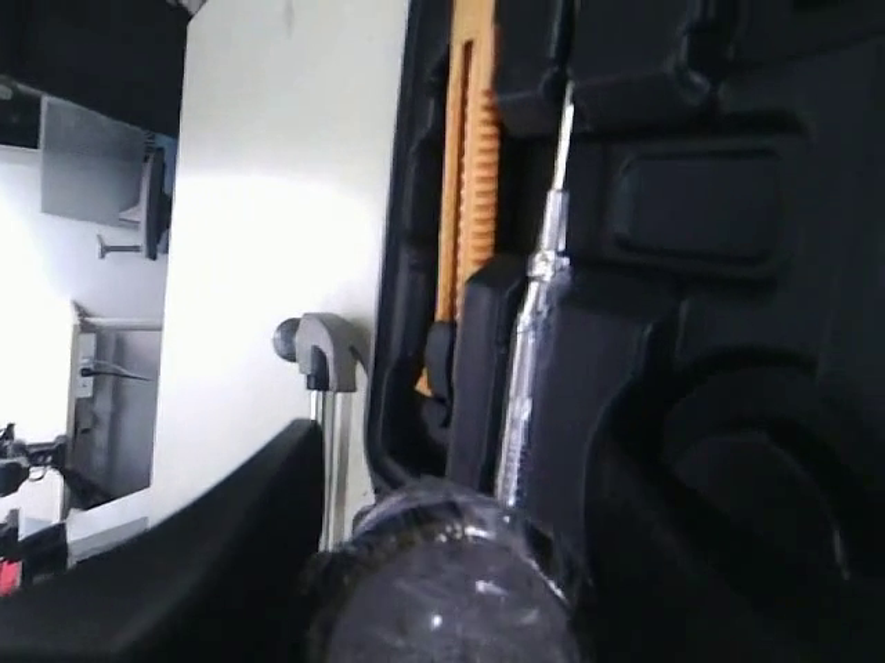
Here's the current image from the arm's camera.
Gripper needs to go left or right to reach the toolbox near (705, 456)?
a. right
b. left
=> a
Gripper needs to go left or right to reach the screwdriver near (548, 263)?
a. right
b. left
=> a
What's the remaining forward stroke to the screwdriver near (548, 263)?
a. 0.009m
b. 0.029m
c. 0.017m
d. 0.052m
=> d
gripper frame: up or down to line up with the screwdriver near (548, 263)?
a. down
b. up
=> b
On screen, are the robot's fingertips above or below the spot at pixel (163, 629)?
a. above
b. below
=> a
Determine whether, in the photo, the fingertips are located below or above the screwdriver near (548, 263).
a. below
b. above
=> a
